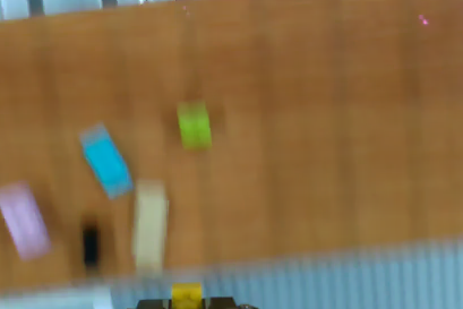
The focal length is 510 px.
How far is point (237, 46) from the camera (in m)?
0.28
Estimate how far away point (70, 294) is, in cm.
29.9
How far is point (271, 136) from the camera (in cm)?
28.9
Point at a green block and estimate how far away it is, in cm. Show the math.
Pixel: (194, 122)
Opposite edges: (180, 128), (208, 124)
Size in the image = sqrt((208 - 180)^2 + (128 - 124)^2) = 28 px
Physical size: about 1.5 cm
Depth = focal length * physical size / size in the image = 510 * 1.5 / 28 = 27.3 cm
